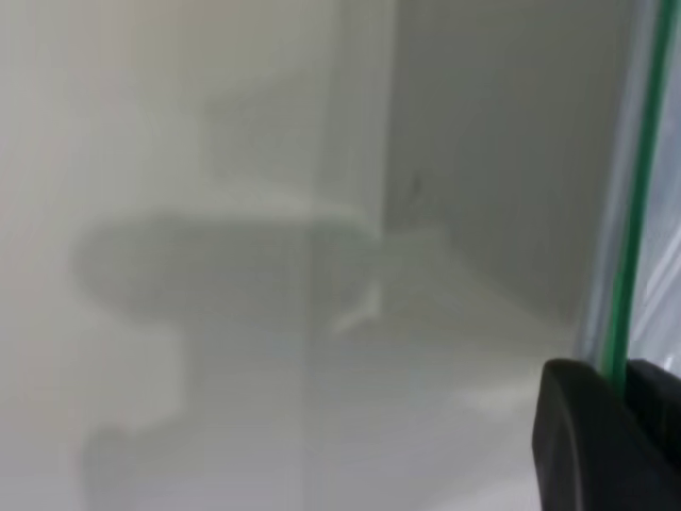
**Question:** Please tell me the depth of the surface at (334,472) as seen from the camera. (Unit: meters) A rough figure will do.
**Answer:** 0.22 m

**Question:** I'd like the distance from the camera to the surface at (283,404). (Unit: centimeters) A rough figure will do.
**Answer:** 21 cm

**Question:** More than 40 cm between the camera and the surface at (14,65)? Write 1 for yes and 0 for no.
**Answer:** 0

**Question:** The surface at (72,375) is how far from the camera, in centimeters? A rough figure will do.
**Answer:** 20 cm

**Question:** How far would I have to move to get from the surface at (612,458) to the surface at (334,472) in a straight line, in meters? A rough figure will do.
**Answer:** 0.14 m

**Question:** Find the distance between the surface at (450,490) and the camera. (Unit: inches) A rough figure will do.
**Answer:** 9 in

